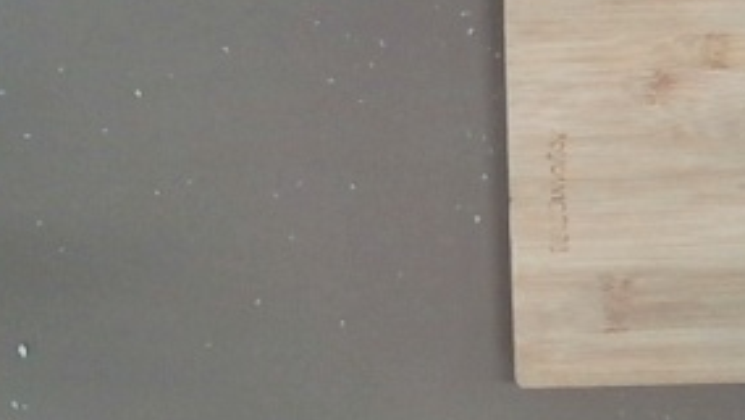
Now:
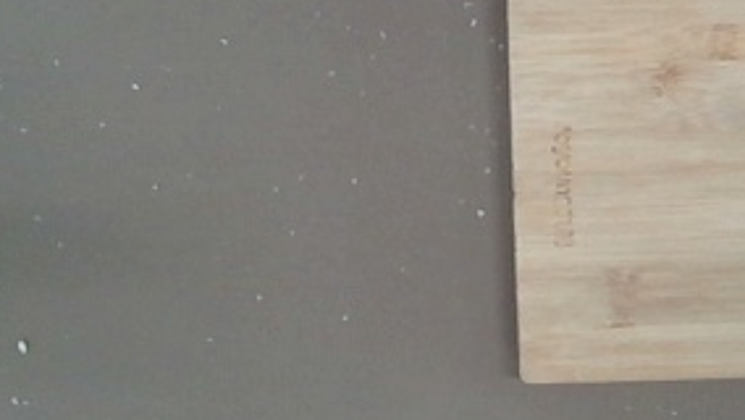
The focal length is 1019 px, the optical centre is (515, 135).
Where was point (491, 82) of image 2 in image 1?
[488, 90]
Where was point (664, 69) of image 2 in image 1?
[658, 77]
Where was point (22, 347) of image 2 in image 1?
[22, 351]
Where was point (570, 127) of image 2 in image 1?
[565, 134]
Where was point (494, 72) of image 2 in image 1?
[491, 80]
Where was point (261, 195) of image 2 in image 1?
[260, 201]
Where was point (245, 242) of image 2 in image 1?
[245, 247]
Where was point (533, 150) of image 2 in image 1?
[529, 157]
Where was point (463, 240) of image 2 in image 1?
[459, 245]
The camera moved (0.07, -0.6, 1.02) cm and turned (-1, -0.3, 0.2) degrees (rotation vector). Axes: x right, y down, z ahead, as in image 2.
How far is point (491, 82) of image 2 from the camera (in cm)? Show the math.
In image 1: (488, 90)
Lens distortion: small
Corrected for the turn = (488, 90) rotated by (1, 0.3, -0.2) degrees = (493, 72)
Disparity in y = 72 − 82 = -10 px
Pixels from centre = 72 − 135 = -63 px
Depth = (focal length × move down − pixels from centre × move ahead) ÷ disparity = (1019 × (-0.6) − (-63) × 1.02) ÷ (-10) = (-611.4 − (-64.26)) ÷ (-10) = -547.14 ÷ (-10) = 54.7 cm
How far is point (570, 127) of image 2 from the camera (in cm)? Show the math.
In image 1: (565, 134)
Lens distortion: small
Corrected for the turn = (565, 134) rotated by (1, 0.3, -0.2) degrees = (570, 116)
Disparity in y = 116 − 127 = -11 px
Pixels from centre = 116 − 135 = -19 px
Depth = (focal length × move down − pixels from centre × move ahead) ÷ disparity = (1019 × (-0.6) − (-19) × 1.02) ÷ (-11) = (-611.4 − (-19.38)) ÷ (-11) = -592.02 ÷ (-11) = 53.8 cm
